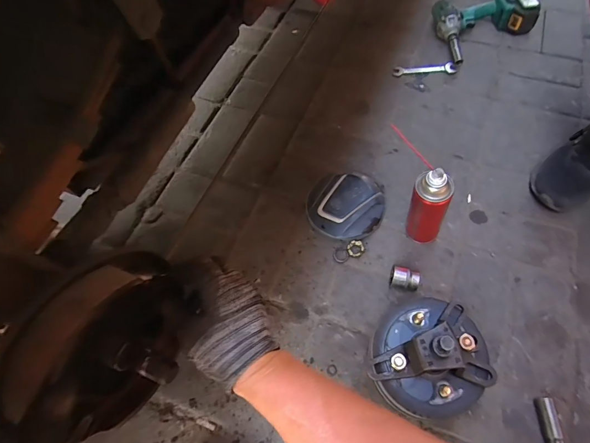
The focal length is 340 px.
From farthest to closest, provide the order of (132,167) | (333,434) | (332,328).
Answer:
(332,328) > (132,167) > (333,434)

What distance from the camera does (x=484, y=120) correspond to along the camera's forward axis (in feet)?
2.35

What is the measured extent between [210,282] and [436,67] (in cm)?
78.8

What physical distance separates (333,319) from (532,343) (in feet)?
1.04

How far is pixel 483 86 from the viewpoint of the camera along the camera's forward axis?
770 mm

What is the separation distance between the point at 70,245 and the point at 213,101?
0.57 metres

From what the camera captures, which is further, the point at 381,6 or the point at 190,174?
the point at 381,6

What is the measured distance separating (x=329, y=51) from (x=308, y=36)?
8.5 centimetres

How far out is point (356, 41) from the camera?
890mm

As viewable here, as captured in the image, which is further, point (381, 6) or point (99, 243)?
point (381, 6)

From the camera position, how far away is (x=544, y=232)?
0.58 metres

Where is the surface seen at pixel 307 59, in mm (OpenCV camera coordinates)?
(35, -414, 870)

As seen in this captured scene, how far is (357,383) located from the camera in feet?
1.69

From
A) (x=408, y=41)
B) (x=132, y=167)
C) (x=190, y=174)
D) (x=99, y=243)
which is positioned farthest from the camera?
(x=408, y=41)

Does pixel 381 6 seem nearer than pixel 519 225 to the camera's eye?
No

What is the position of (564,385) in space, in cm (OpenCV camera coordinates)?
(40.3, 24.4, 46.4)

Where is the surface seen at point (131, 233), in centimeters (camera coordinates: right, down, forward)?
(-30.7, 2.2, 69.1)

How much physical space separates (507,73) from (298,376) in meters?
0.86

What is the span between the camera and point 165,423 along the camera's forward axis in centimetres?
52.9

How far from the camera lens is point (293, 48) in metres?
0.90

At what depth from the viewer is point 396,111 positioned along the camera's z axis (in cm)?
75.2

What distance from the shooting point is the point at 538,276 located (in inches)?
21.48

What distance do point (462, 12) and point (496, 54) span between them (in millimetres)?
139
